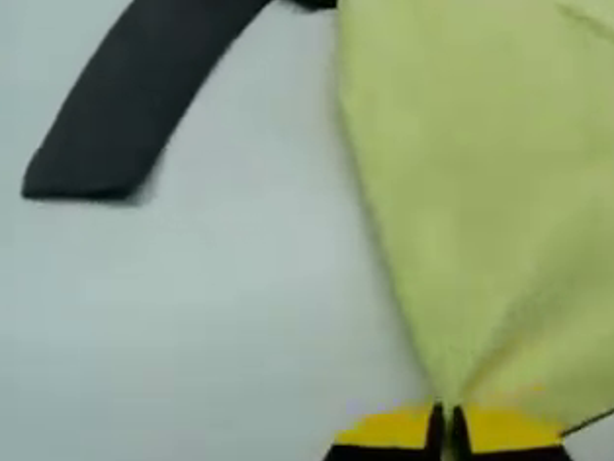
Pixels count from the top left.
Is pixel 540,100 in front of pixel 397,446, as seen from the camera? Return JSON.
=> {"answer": false}
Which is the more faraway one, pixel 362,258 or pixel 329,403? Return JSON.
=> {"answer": "pixel 362,258"}
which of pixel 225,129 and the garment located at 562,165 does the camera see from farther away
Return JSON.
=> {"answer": "pixel 225,129"}
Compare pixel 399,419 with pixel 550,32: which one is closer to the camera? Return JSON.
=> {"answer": "pixel 399,419"}
